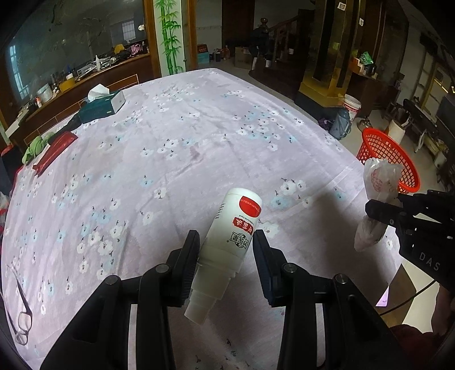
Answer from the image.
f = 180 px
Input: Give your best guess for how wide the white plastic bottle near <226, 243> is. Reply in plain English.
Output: Looks like 2.8 centimeters.
